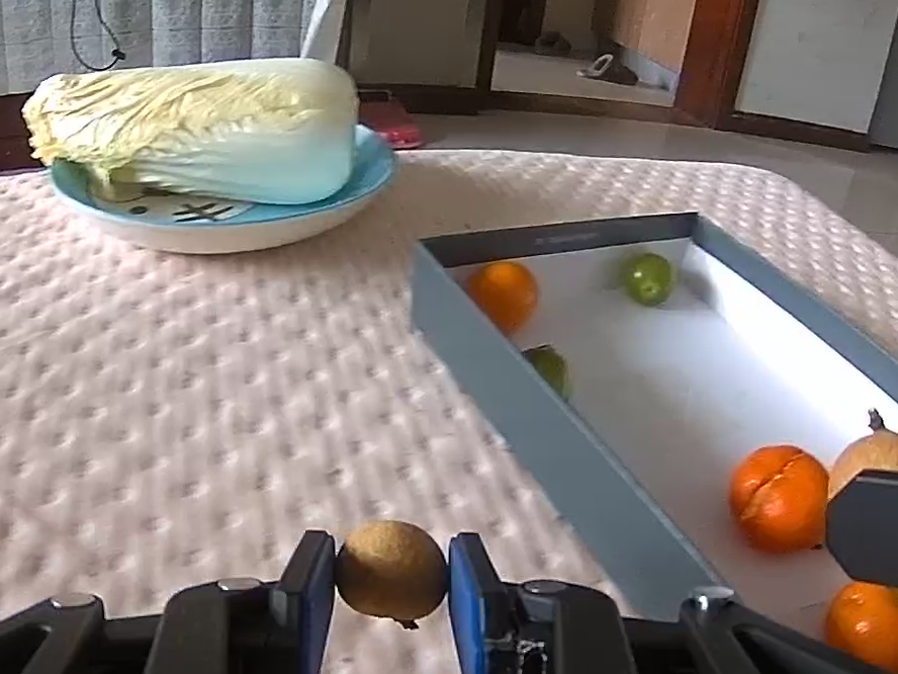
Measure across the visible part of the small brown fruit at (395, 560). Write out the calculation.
Real size: about 1.9 cm
Edge pixels: (379, 617), (407, 523)
Size in the image = sqrt((407 - 379)^2 + (617 - 523)^2) = 98 px
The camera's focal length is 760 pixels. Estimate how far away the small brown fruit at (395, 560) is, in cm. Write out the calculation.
Depth = focal length * real size / size in the image = 760 * 1.9 / 98 = 14.7 cm
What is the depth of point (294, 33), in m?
1.57
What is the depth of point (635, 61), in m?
3.01
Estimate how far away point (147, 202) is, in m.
0.42
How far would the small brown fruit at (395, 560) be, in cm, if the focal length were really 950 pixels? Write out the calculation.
Depth = focal length * real size / size in the image = 950 * 1.9 / 98 = 18.4 cm
